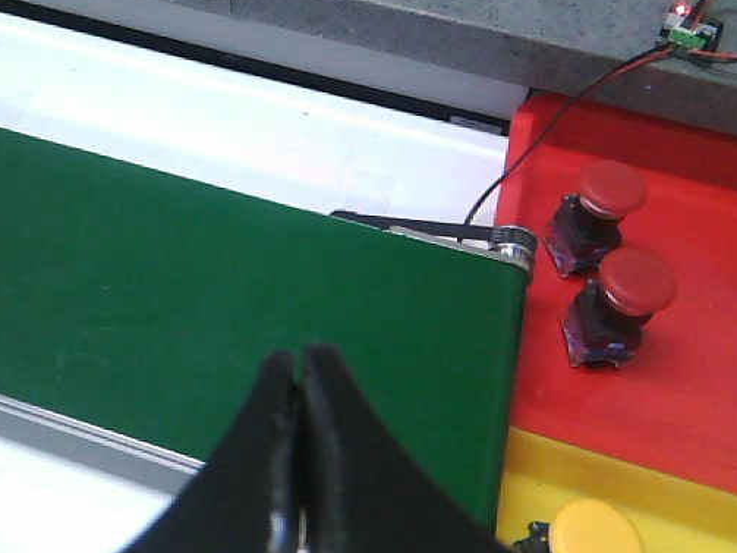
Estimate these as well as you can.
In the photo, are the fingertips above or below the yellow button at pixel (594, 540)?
above
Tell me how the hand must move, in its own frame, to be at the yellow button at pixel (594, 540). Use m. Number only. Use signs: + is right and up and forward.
[0.117, -0.156, 0.130]
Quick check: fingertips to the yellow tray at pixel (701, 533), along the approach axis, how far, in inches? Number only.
7.4
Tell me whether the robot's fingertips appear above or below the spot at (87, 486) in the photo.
above
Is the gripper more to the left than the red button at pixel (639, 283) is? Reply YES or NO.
YES
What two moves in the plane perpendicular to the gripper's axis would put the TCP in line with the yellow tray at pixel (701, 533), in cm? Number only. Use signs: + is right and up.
[19.9, -20.9]
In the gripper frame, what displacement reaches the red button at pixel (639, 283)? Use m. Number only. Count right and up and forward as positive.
[0.170, -0.094, 0.235]
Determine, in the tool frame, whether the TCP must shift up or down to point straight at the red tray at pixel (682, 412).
down
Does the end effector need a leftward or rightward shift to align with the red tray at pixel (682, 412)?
right
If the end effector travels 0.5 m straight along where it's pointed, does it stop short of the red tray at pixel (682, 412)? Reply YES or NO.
NO
